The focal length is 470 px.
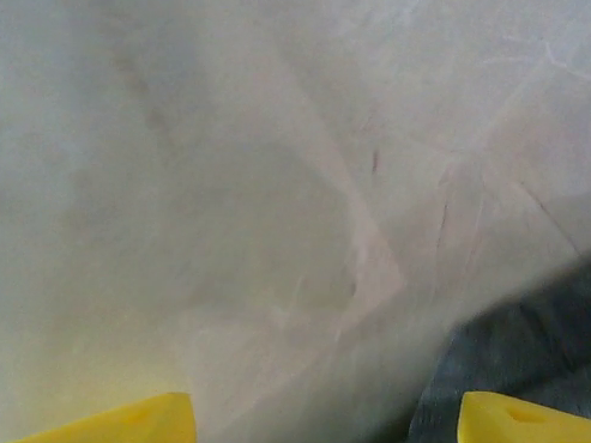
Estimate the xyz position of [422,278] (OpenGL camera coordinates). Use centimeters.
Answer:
(2.9, -1.3, -10.6)

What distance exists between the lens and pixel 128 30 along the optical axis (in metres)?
0.07

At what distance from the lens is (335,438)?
11.6 cm

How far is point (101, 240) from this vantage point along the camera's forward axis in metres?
0.08

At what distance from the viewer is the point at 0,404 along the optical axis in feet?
0.27

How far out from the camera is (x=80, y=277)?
0.260 ft

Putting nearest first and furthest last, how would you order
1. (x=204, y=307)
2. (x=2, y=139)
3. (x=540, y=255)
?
(x=2, y=139) → (x=204, y=307) → (x=540, y=255)

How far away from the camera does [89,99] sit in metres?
0.07

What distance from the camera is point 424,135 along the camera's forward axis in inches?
3.65

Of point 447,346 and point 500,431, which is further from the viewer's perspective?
point 447,346

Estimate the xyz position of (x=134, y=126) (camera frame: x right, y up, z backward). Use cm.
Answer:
(-2.4, 1.4, -7.4)

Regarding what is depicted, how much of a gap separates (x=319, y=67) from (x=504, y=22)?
39 mm

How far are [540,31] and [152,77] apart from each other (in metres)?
0.07

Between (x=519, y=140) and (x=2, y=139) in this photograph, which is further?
(x=519, y=140)

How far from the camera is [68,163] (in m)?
0.07

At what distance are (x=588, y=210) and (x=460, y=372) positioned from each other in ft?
0.18

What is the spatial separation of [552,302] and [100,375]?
0.11 m

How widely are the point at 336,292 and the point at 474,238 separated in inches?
1.41

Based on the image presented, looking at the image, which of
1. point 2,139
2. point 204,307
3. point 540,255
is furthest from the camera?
point 540,255

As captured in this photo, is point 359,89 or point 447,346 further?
point 447,346

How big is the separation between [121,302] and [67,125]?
0.102 ft

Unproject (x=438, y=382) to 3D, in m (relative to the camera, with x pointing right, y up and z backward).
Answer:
(0.038, -0.043, -0.121)

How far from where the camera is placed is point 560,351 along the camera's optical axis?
121 mm
